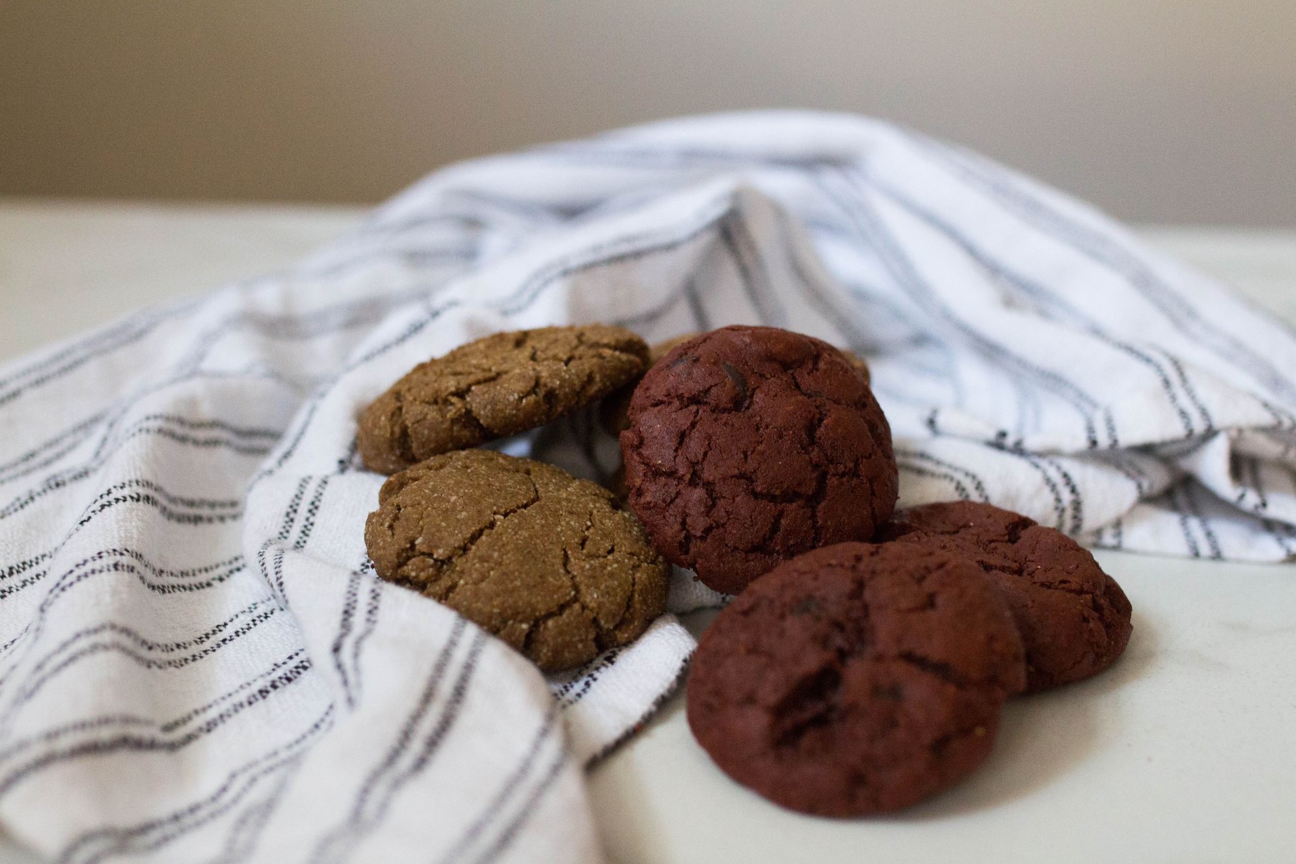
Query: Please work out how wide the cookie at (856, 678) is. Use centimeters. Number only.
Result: 6.6
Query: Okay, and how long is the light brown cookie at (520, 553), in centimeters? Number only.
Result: 6.8
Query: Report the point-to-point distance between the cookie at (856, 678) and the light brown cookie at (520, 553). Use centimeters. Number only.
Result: 8.2
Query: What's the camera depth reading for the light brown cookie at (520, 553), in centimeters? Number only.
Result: 30.8
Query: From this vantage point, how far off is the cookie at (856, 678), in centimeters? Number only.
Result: 26.9
